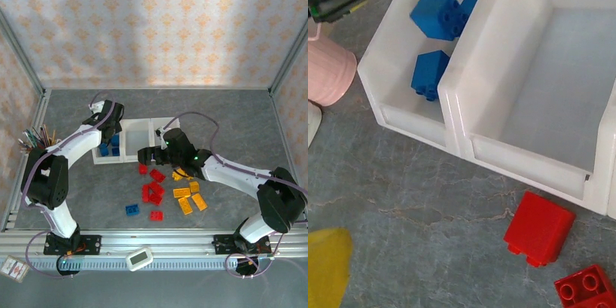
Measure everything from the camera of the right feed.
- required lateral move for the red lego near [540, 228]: right
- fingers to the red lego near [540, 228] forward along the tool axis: 8 cm
